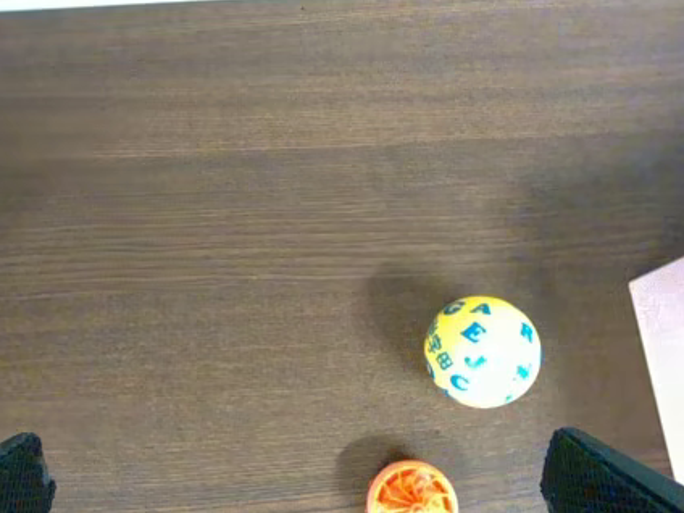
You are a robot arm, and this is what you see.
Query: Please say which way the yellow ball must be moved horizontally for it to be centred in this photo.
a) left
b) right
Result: a
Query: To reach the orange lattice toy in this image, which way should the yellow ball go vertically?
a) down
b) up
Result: a
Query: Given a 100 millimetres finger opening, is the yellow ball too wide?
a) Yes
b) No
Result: b
